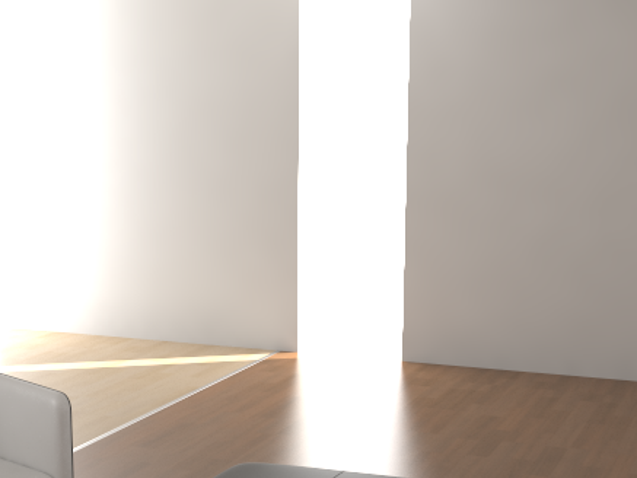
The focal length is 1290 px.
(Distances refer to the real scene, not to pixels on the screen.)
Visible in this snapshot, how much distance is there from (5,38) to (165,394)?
3.05 m

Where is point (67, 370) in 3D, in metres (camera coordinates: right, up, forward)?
(-1.50, -0.79, 7.69)

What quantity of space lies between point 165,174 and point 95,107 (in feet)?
2.18

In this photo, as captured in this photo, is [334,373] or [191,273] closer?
[334,373]

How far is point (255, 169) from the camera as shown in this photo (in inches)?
326

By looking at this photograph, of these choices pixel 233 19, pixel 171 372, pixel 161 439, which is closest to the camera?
pixel 161 439

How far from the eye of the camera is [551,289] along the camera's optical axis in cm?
769

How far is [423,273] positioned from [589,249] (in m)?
1.02

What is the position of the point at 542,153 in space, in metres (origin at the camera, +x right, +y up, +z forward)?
(1.31, 0.49, 7.63)

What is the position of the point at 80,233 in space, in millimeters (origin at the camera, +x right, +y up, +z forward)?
(-1611, 32, 8775)

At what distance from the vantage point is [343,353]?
8286 millimetres

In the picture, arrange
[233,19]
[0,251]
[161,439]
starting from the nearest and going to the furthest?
[161,439], [233,19], [0,251]

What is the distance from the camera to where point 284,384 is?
740 centimetres

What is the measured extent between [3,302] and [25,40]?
5.94 ft

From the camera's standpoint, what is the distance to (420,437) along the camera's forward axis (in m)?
6.27

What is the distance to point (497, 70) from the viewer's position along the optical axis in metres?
7.67

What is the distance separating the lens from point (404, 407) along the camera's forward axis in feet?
22.6

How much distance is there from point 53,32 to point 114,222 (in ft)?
4.29

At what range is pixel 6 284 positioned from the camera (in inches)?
356

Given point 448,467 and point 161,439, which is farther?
point 161,439

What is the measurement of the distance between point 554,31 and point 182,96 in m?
2.39

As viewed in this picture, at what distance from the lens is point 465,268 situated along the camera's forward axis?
7862 mm
